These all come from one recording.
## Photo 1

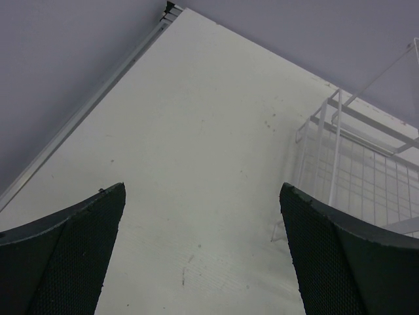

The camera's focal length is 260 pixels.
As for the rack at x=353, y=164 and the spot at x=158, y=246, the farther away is the rack at x=353, y=164.
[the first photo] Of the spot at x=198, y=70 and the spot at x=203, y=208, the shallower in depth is the spot at x=203, y=208.
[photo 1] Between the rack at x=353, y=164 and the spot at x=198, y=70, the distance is 39.8cm.
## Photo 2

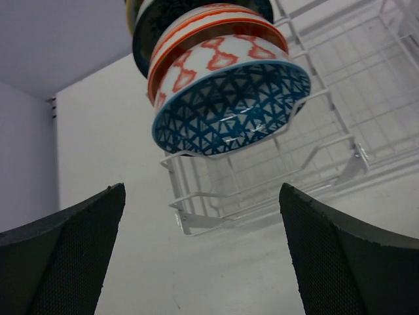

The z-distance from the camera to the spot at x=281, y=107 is 20.7cm.
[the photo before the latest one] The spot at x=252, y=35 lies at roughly 66.5cm from the camera.
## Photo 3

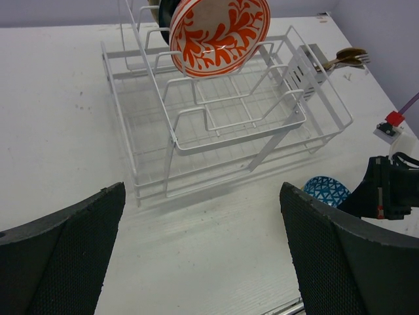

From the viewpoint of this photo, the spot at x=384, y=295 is 6.3cm away.
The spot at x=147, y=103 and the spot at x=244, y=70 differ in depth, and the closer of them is the spot at x=147, y=103.
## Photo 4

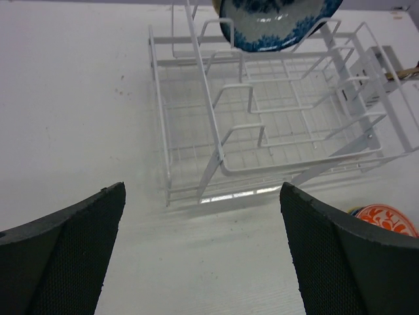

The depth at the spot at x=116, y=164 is 43.9cm.
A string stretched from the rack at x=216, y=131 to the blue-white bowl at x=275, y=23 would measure 15.4cm.
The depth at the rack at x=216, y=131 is 21.5cm.
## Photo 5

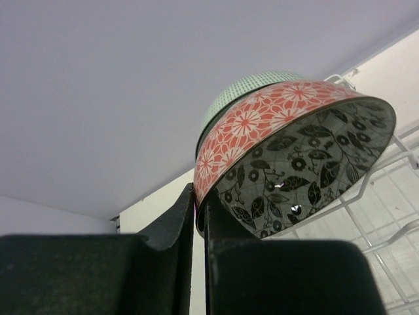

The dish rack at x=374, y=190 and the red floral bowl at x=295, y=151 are 28.7cm apart.
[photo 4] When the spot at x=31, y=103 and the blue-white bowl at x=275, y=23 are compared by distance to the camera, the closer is the blue-white bowl at x=275, y=23.
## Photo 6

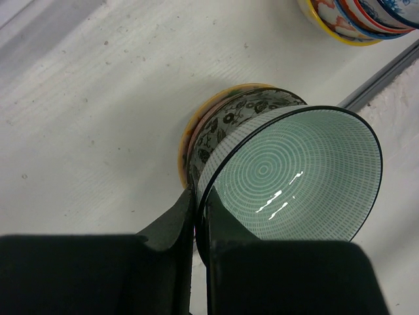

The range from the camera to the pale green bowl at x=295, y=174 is 18.0cm.
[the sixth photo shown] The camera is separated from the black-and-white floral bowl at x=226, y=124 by 14.8cm.
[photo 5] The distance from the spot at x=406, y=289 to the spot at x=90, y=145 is 54.6cm.
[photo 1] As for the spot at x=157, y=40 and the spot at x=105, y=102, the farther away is the spot at x=157, y=40.
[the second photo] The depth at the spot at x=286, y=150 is 44.9cm.
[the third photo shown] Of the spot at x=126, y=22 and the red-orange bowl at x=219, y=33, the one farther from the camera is the spot at x=126, y=22.
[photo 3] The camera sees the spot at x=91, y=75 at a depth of 55.3cm.
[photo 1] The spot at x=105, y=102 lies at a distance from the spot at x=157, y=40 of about 21.0cm.
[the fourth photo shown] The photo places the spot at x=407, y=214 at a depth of 48.9cm.
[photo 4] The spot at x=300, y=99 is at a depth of 55.1cm.
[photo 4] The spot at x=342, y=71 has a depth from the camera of 54.6cm.
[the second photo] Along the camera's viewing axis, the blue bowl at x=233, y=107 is 22.6cm out.
